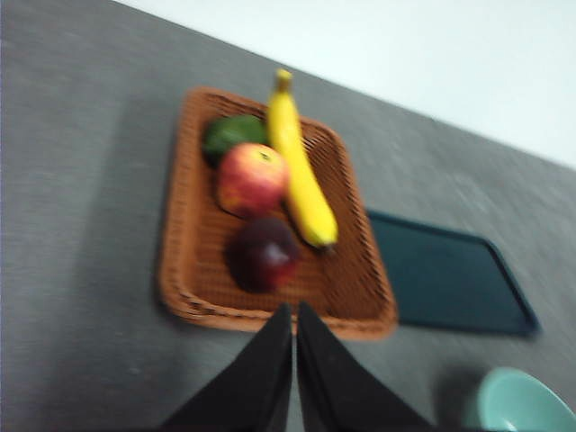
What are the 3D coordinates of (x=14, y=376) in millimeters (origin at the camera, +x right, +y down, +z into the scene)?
(-176, 101, 257)

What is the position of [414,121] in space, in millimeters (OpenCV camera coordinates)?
(239, -191, 819)

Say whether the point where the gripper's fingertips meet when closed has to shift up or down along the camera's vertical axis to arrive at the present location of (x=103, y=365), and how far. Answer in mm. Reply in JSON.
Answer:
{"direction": "down", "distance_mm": 73}

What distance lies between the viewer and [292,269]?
1.118 ft

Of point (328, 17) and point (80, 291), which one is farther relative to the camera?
point (328, 17)

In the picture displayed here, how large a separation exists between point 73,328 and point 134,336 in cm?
4.2

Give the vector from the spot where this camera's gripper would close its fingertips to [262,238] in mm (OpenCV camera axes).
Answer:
(-28, -11, 212)

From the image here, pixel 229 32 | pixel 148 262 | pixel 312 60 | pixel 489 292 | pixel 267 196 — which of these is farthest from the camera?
pixel 312 60

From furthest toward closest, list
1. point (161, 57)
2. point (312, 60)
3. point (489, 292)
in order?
point (312, 60) → point (161, 57) → point (489, 292)

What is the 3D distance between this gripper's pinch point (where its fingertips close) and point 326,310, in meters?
0.273

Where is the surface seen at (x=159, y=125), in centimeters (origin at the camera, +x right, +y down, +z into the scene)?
(-15.7, -10.6, 47.7)

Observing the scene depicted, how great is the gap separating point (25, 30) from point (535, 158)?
102.2 centimetres

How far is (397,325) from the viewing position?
0.427m

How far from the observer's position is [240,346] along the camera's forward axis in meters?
0.336

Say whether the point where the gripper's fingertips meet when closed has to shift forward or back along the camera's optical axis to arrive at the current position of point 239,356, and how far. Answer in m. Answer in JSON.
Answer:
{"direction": "back", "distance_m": 0.033}

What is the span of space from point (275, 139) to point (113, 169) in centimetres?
16.8

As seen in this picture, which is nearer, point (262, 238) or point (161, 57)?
point (262, 238)

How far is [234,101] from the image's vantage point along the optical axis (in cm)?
46.3

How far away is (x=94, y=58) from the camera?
509mm

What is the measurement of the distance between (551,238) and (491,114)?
312 millimetres

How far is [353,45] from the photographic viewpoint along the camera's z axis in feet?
2.385

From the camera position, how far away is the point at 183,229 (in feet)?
1.016

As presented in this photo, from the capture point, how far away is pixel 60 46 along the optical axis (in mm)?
499

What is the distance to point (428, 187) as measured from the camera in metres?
0.657

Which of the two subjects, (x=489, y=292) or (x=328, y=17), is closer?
(x=489, y=292)

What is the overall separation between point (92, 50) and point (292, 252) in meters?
0.393

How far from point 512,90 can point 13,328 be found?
0.921 meters
